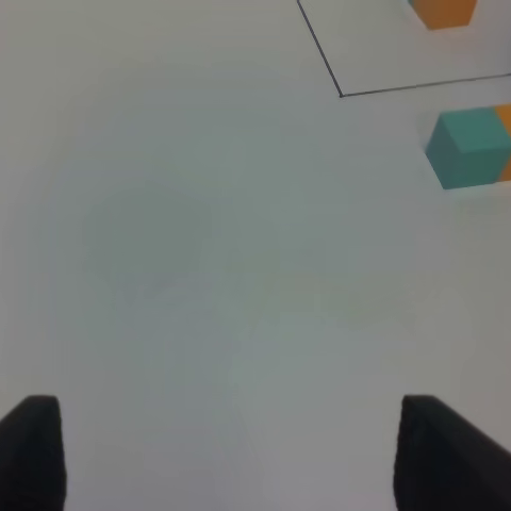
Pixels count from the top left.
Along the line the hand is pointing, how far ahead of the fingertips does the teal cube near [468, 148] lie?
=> 13.7 inches forward.
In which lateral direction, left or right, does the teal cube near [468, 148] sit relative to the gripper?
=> From what I can see, right.
